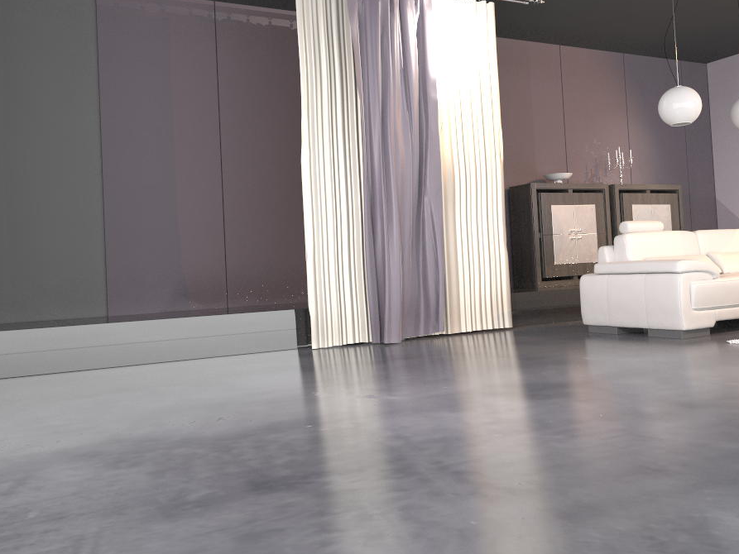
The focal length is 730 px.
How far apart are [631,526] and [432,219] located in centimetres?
435

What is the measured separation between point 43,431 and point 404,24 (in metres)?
4.14

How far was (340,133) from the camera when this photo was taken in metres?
5.60

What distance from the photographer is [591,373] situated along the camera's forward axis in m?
3.70

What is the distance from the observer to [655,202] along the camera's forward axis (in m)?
8.30

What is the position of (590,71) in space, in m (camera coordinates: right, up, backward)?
(2.56, 2.38, -8.44)

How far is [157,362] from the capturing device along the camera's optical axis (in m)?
5.07

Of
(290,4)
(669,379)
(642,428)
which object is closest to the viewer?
(642,428)

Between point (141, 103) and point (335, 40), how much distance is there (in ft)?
5.70

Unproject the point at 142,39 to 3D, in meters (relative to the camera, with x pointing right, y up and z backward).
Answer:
(-1.90, 1.99, -6.03)

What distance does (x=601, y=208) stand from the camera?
790 cm

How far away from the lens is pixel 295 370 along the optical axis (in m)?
4.32

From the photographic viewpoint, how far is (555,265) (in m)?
7.59

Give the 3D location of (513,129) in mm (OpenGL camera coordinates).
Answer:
(1554, 1596, -7886)

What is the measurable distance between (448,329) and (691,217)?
477 cm

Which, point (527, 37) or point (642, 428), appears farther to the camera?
point (527, 37)

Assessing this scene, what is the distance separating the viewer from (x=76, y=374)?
15.3ft

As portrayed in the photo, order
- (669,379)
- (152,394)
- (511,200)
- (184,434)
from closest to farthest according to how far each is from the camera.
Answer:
1. (184,434)
2. (669,379)
3. (152,394)
4. (511,200)

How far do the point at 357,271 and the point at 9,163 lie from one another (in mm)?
2812

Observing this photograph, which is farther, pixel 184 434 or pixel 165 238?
pixel 165 238

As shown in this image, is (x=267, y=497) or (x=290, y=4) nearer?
(x=267, y=497)

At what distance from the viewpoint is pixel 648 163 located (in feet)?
29.1

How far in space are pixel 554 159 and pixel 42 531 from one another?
727 centimetres
